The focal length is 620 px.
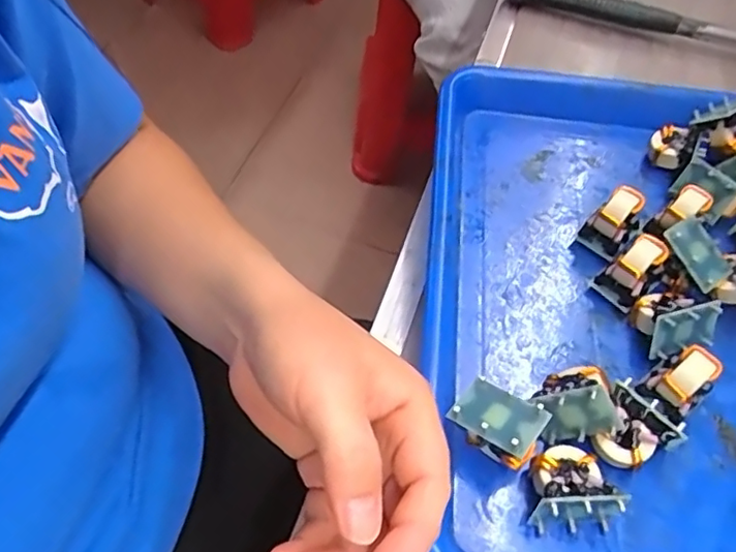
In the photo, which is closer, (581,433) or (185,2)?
(581,433)

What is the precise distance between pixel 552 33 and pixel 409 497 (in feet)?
1.399

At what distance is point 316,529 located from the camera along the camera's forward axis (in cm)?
24.1

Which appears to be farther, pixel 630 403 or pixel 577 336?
pixel 577 336

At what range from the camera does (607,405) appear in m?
0.278

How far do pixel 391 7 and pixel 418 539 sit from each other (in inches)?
47.69

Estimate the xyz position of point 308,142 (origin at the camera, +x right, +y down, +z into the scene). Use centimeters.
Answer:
(-17.4, -39.2, 180.7)

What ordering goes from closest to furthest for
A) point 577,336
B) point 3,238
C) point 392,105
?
1. point 3,238
2. point 577,336
3. point 392,105

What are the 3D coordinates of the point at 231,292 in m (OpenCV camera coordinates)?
(-0.059, 0.007, 0.267)

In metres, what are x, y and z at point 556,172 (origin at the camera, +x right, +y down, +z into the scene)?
(0.126, -0.069, 0.411)

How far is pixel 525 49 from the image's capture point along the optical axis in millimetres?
527

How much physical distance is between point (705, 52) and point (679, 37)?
0.025 meters

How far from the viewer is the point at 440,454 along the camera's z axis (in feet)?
0.731

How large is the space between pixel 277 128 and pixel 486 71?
59.54 inches

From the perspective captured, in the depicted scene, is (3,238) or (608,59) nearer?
(3,238)

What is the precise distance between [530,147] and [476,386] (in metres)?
0.200

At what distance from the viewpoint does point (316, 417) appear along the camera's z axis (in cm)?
20.8

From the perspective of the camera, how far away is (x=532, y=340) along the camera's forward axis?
1.097ft

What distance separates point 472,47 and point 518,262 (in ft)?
1.853

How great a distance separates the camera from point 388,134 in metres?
1.344

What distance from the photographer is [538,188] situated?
0.403 m

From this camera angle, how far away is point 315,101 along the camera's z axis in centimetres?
177.6

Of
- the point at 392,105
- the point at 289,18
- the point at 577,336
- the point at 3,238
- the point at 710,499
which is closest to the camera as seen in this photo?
the point at 3,238
